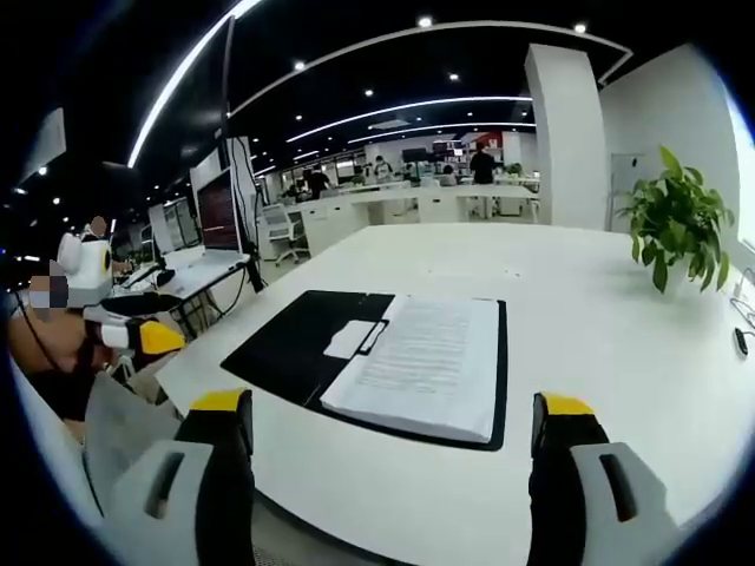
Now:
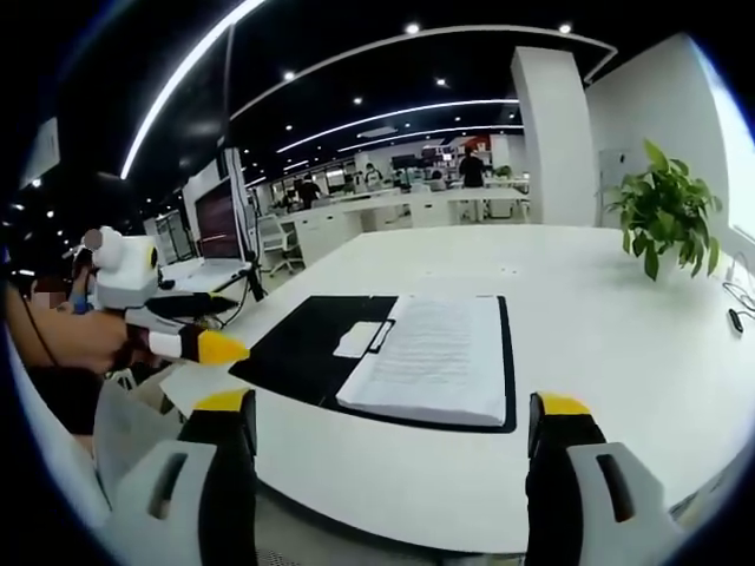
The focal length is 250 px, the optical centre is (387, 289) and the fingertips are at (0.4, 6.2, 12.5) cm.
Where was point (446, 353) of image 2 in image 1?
[437, 360]
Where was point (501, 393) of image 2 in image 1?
[491, 407]
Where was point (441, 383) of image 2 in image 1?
[429, 393]
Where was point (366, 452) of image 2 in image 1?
[348, 459]
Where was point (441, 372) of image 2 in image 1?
[431, 380]
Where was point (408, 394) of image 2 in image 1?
[395, 402]
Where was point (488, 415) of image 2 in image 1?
[473, 431]
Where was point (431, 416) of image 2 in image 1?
[416, 427]
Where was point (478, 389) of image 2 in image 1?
[466, 401]
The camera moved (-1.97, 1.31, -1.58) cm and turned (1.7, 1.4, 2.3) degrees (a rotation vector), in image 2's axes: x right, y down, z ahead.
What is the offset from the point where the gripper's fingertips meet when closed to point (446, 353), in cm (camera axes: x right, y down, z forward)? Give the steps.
In image 1: (437, 360)
Lens distortion: small
Without the rotation = (437, 360) rotated by (-1.7, -1.4, -2.3) degrees = (434, 366)
Disparity in y = 366 − 353 = 13 px
Pixels from centre = 366 − 289 = 77 px
Depth = (focal length × move down − pixels from centre × move ahead) ÷ disparity = (250 × 1.31 − 77 × (-1.58)) ÷ 13 = (327.5 − (-121.66)) ÷ 13 = 449.16 ÷ 13 = 34.6 cm
Right of the camera ≈ 8.6 cm
Down from the camera ≈ 9.2 cm
Offset = (right, down, depth) − fingertips = (8.6, 9.2, 34.6) − (0.4, 6.2, 12.5) = (8.2, 3.0, 22.1) cm
Would the fingertips close on that exact spot? no
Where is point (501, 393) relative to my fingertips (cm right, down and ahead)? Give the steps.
In image 1: (491, 407)
Lens distortion: too large to triangulate
Depth ≈ 26.1 cm
Right of the camera ≈ 13.9 cm
Down from the camera ≈ 12.6 cm
Offset = (right, down, depth) − fingertips = (13.9, 12.6, 26.1) − (0.4, 6.2, 12.5) = (13.5, 6.4, 13.6) cm
Would the fingertips close on that exact spot? no
